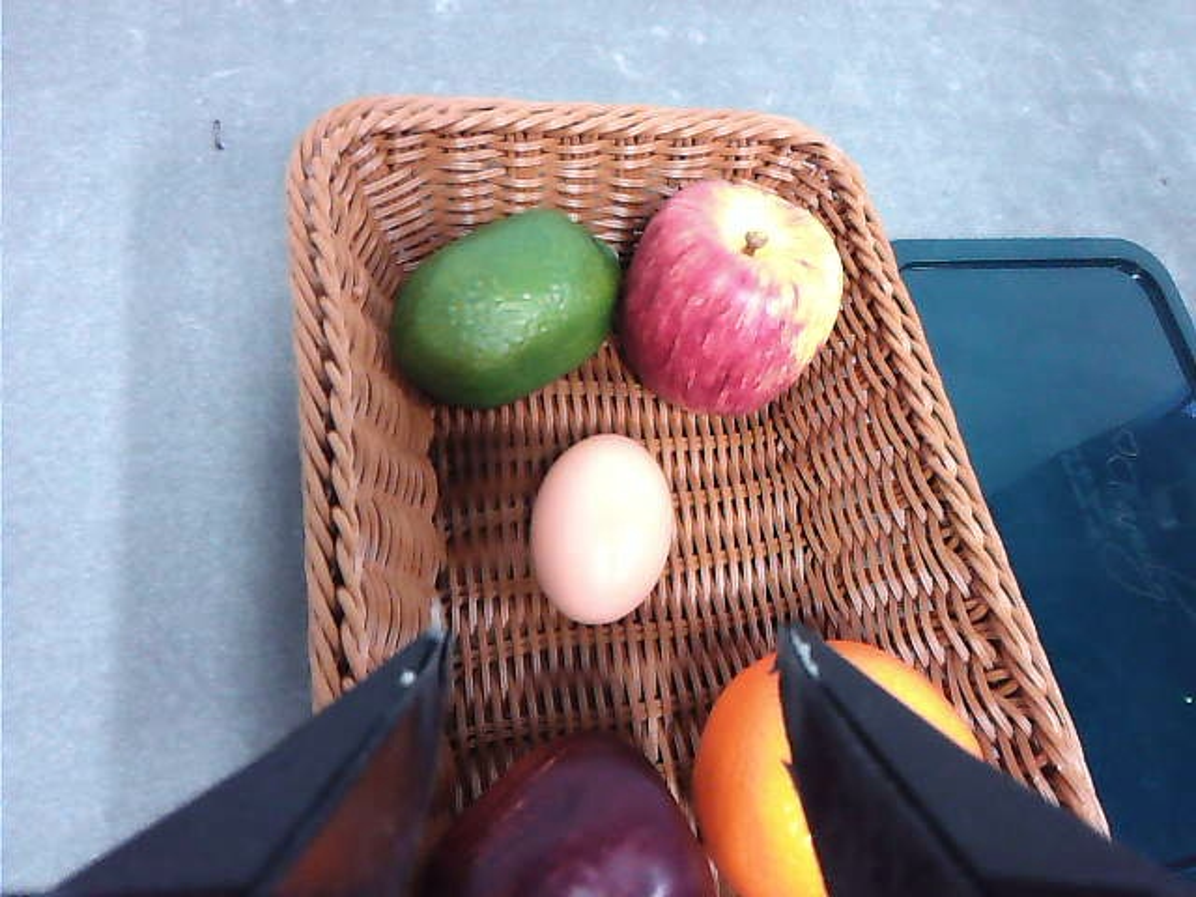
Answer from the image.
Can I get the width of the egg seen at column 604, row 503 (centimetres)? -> That'd be about 4.3 cm.
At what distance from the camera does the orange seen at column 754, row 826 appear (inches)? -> That's 8.3 in.
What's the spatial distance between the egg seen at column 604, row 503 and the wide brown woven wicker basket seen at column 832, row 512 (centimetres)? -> ~9.1 cm
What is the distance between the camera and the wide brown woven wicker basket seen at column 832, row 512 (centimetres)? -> It's 29.6 cm away.
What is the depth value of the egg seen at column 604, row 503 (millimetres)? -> The camera is 251 mm from the egg seen at column 604, row 503.
